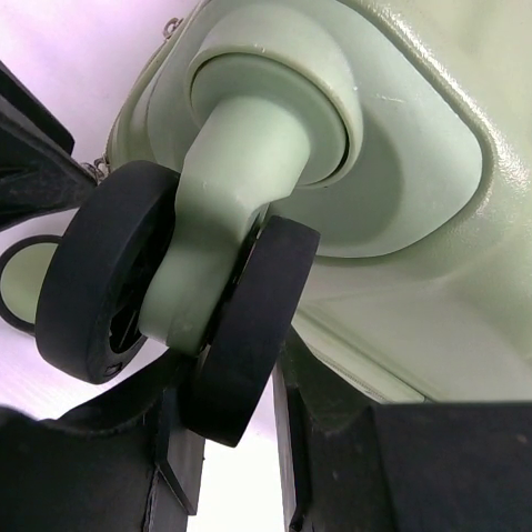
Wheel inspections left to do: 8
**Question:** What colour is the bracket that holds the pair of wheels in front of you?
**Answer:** The bracket is pale green.

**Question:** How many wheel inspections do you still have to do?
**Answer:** 8 inspections

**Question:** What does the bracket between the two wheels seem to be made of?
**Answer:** Hard plastic

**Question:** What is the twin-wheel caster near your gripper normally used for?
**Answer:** Rolling something along the floor

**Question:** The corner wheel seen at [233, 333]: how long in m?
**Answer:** 0.055 m.

